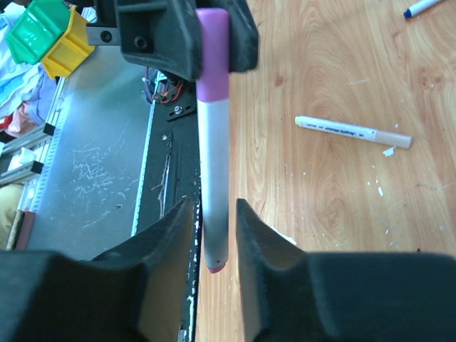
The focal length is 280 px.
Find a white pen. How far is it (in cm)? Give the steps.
Pixel: (371, 135)
Edge pixels: (295, 119), (411, 143)
Size in pixels = sqrt((411 - 295)^2 + (143 - 119)^2) = 118 px
Real size: about 12.3 cm
Distance from the camera = focal length * real size / size in pixels = 280 * 12.3 / 118 = 29.2 cm
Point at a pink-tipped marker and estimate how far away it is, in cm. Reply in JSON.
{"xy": [212, 85], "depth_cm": 9.8}
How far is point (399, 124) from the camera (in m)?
0.276
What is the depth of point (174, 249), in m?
0.092
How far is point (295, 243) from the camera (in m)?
0.291
